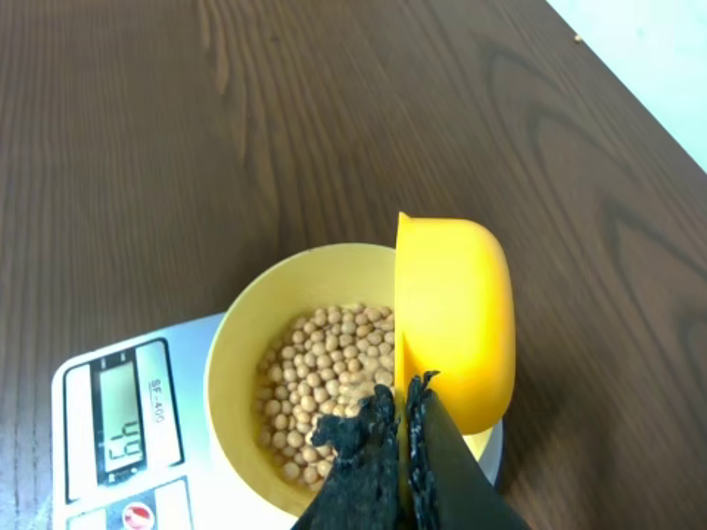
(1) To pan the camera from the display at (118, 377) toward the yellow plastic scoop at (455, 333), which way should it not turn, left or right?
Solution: Left.
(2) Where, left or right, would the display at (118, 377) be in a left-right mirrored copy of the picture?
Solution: Right.
